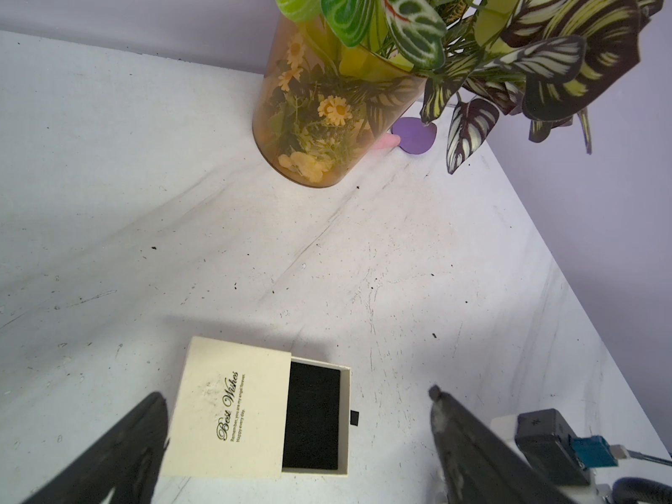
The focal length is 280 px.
(1) Give me the depth of the spot at (64, 198). [cm] No need to be exact. Tell me briefly.
Solution: 22cm from the camera.
(2) Give me the depth of the spot at (85, 123). [cm] No need to be exact. Tell me briefly.
Solution: 25cm from the camera.
(3) Give me the depth of the jewelry box at (229, 401). [cm] No need to be exact. Tell me briefly.
Solution: 19cm from the camera.
